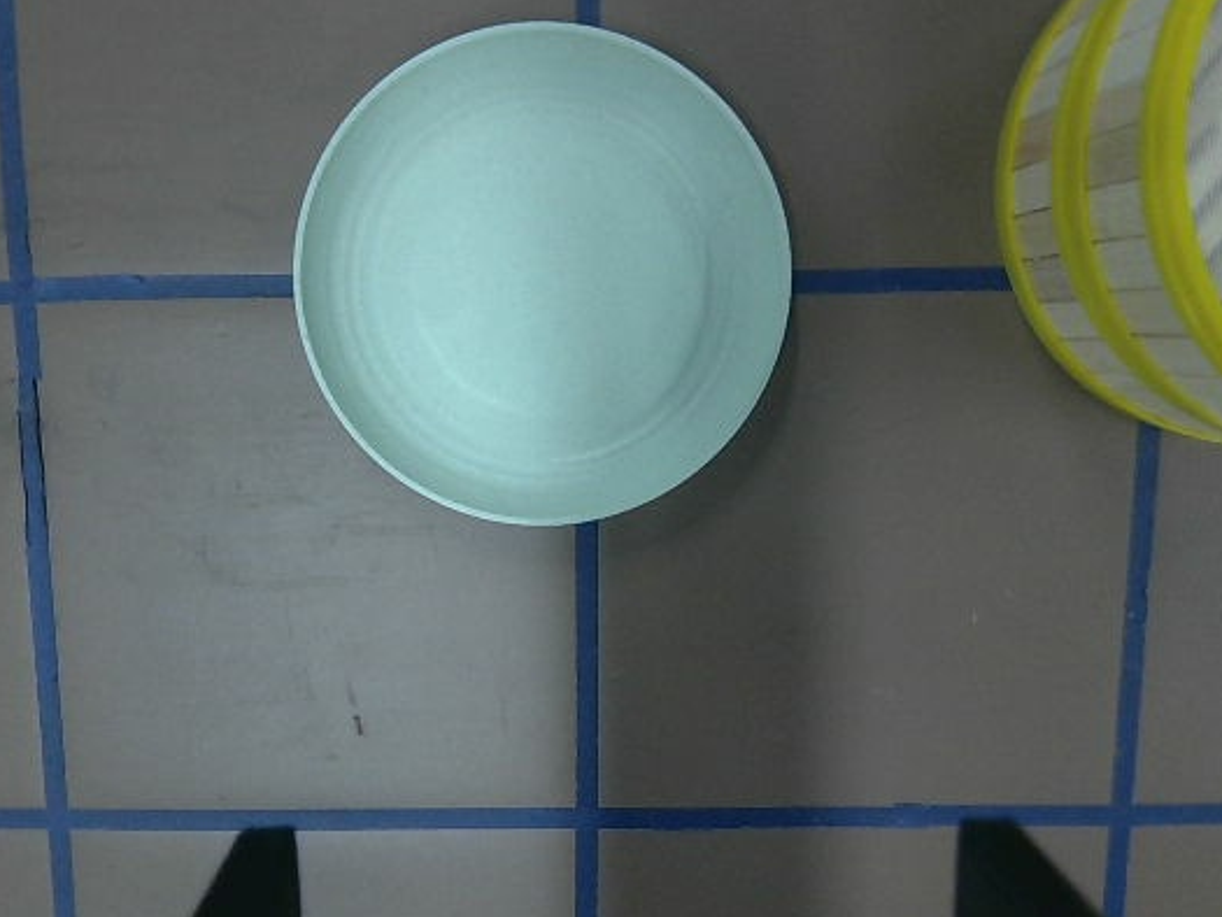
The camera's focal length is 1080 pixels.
| the plate real width | 20.0 cm |
| the plate observed depth | 45.4 cm |
